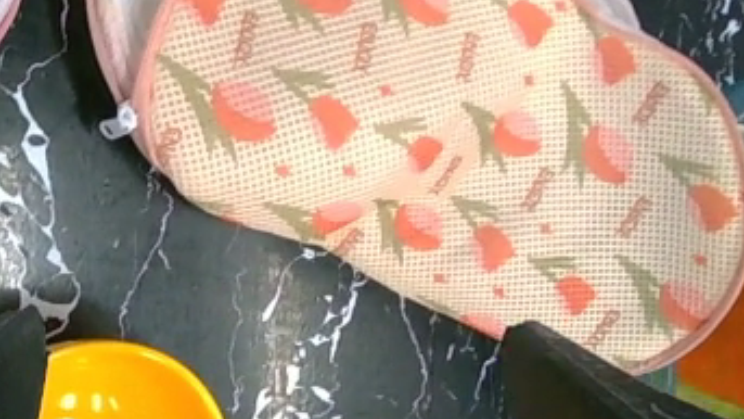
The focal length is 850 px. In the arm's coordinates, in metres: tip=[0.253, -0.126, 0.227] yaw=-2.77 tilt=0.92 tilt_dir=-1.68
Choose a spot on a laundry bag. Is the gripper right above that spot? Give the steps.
Laundry bag: at (439, 94)
Spot straight below the gripper: (2, 228)
Gap right in the picture ≈ 0.170 m
Gap up in the picture ≈ 0.057 m
Picture right, in the arm's axes = (cos(yaw), sin(yaw)) = (cos(-2.77), sin(-2.77)) = (-0.932, -0.363)
Picture up, in the arm's axes = (-sin(yaw), cos(yaw)) = (0.363, -0.932)
Move = gap right × picture right + gap up × picture up = 0.170 × (-0.932, -0.363) + 0.057 × (0.363, -0.932) = (-0.138, -0.115) m
New position = tip + move = (0.253, -0.126) + (-0.138, -0.115) = (0.115, -0.241) m
Length of the move = √((-0.138)² + (-0.115)²) = 0.180 m
Lined up (within 0.02 m)? 0.180 ≥ 0.02, so no
